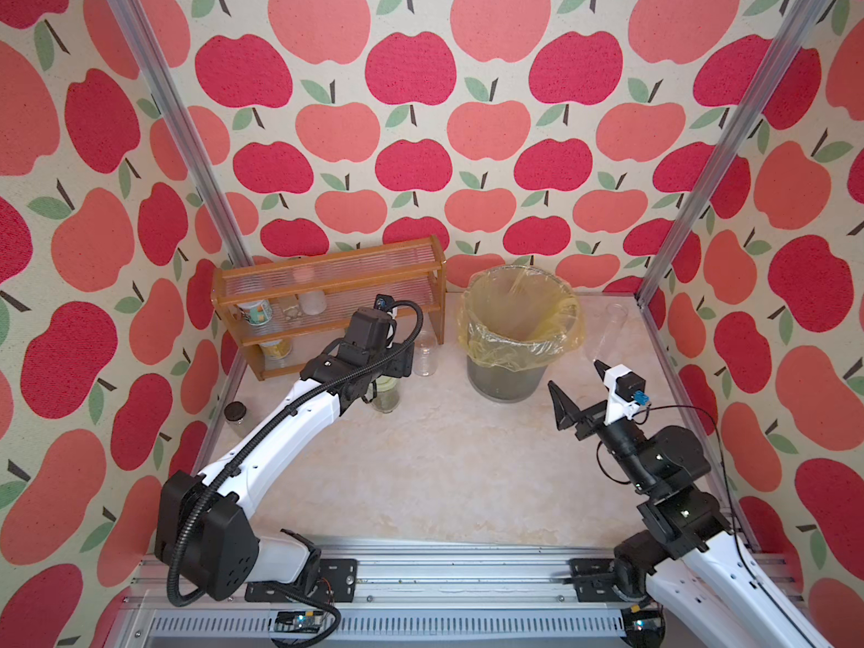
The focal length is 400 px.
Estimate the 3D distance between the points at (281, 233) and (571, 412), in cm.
88.2
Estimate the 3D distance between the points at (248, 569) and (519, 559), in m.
0.54
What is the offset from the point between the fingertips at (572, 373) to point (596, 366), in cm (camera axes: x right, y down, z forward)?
4.5, -1.2, 0.8
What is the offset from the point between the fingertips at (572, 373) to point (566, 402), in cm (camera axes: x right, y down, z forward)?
-3.2, 3.9, -6.5
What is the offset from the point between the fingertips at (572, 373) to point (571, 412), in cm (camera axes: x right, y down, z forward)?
-3.0, 5.1, -8.1
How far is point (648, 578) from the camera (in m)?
0.63
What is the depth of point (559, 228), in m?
1.10
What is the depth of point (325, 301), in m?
0.98
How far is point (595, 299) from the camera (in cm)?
122.4
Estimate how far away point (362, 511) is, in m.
0.83
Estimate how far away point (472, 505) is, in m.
0.85
